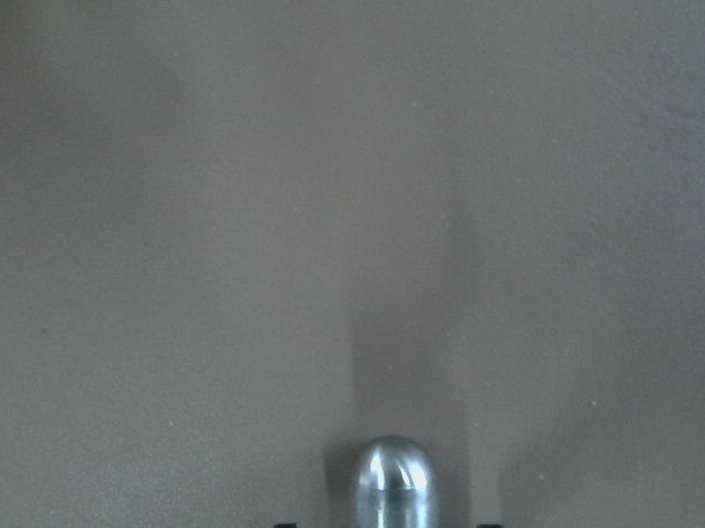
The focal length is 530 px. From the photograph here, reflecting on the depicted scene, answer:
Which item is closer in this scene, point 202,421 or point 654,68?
point 654,68

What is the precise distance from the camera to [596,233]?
147 millimetres

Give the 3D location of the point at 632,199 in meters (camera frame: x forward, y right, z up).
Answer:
(0.145, 0.077, 0.018)

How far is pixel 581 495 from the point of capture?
15.5 centimetres

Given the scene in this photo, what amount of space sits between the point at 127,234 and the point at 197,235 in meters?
0.02

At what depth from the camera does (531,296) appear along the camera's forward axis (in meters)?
0.15

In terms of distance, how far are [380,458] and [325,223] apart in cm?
7.0

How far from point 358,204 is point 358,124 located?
0.074 ft

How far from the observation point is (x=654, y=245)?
14.6 centimetres

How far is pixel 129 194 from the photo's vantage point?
0.515 ft

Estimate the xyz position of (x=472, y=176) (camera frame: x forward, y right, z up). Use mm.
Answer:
(148, 33, 24)

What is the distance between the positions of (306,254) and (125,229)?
55 mm

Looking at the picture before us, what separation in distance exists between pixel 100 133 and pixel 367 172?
80 millimetres

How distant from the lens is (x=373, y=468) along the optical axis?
6.06 inches

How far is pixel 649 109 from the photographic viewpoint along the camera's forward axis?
5.59 inches

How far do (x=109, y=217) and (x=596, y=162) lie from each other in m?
0.14

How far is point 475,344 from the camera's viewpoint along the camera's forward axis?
0.15 m

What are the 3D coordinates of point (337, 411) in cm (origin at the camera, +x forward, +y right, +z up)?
(15.9, -0.5, -4.5)

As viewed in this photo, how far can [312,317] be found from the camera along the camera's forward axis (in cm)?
15.6
